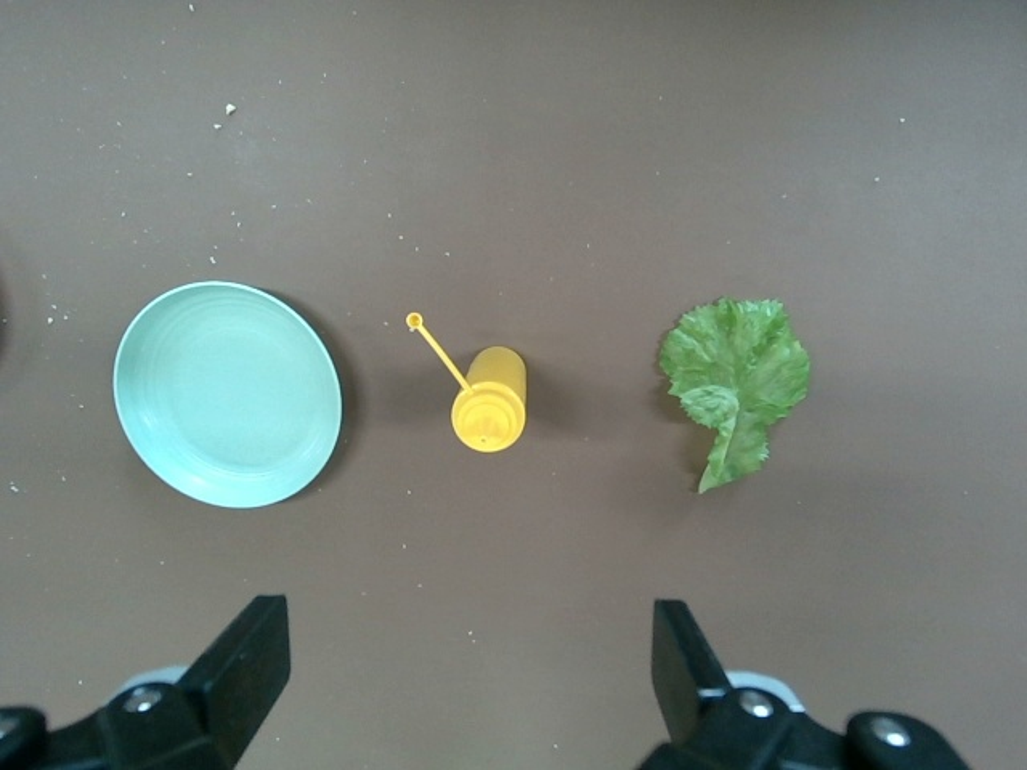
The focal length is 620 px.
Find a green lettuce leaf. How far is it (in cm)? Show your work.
Pixel: (732, 360)
Edges: (716, 302), (765, 460)
Span in the image = sqrt((765 - 716)^2 + (460 - 302)^2) = 165 px
Actual span: about 14.4 cm
Distance = focal length * actual span / span in the image = 620 * 14.4 / 165 = 54.1 cm
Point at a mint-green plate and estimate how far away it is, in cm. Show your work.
Pixel: (227, 380)
Edges: (143, 310), (311, 478)
Span in the image = sqrt((311 - 143)^2 + (478 - 310)^2) = 238 px
Actual span: about 19.7 cm
Distance = focal length * actual span / span in the image = 620 * 19.7 / 238 = 51.3 cm
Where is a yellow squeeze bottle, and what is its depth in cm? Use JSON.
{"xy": [490, 416], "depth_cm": 38.9}
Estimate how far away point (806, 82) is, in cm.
47.7
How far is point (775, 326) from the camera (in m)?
0.510
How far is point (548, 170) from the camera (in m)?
0.499
